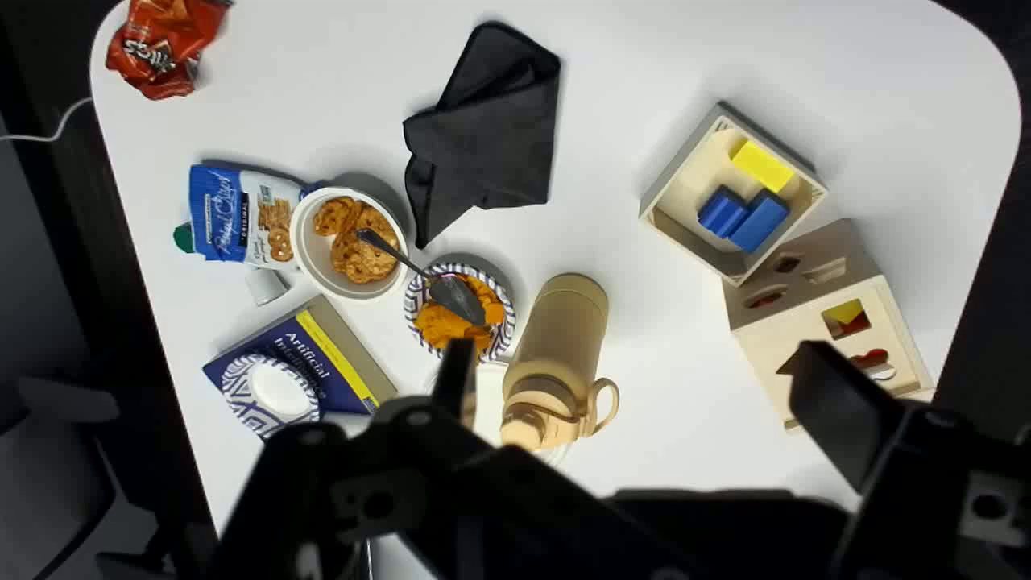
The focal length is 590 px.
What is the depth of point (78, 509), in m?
1.717
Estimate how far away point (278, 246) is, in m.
0.778
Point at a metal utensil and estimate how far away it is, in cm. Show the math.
Pixel: (449, 291)
Edge pixels: (357, 231), (484, 313)
Span in pixels = √((484 − 357)² + (313 − 231)²) = 151 px
Actual span ≈ 18.8 cm
Depth = focal length × actual span / span in pixels = 590 × 18.8 / 151 = 73.5 cm
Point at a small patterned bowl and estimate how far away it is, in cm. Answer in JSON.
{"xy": [416, 292], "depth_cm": 76.3}
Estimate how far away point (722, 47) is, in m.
0.591
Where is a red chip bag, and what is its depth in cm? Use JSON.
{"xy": [170, 29], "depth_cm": 67.4}
